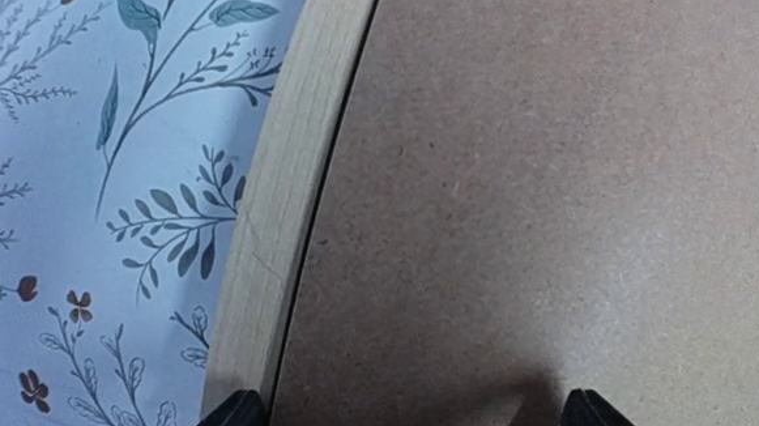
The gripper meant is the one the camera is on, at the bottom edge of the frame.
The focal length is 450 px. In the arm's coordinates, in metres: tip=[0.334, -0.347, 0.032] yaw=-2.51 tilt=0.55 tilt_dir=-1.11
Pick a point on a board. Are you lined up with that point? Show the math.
Board: pixel (588, 145)
Spot straight below the gripper: (412, 404)
Offset right in the picture: about 0.046 m
Offset up in the picture: about 0.065 m
Picture right, in the arm's axes = (cos(yaw), sin(yaw)) = (cos(-2.51), sin(-2.51)) = (-0.807, -0.590)
Picture up, in the arm's axes = (-sin(yaw), cos(yaw)) = (0.590, -0.807)
Move = offset right * picture right + offset up * picture up = 0.046 * (-0.807, -0.590) + 0.065 * (0.590, -0.807) = (0.001, -0.080) m
New position = tip + move = (0.334, -0.347) + (0.001, -0.080) = (0.335, -0.427) m
Length of the move = sqrt(0.001^2 + (-0.080)^2) = 0.080 m
Lined up (within 0.02 m)? 0.080 >= 0.02, so no
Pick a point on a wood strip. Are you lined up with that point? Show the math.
Wood strip: pixel (307, 145)
Spot straight below the gripper: (412, 404)
Offset right in the picture: about -0.026 m
Offset up in the picture: about 0.063 m
Picture right, in the arm's axes = (cos(yaw), sin(yaw)) = (cos(-2.51), sin(-2.51)) = (-0.807, -0.590)
Picture up, in the arm's axes = (-sin(yaw), cos(yaw)) = (0.590, -0.807)
Move = offset right * picture right + offset up * picture up = -0.026 * (-0.807, -0.590) + 0.063 * (0.590, -0.807) = (0.058, -0.036) m
New position = tip + move = (0.334, -0.347) + (0.058, -0.036) = (0.392, -0.383) m
Length of the move = sqrt(0.058^2 + (-0.036)^2) = 0.068 m
Lined up (within 0.02 m)? 0.068 >= 0.02, so no
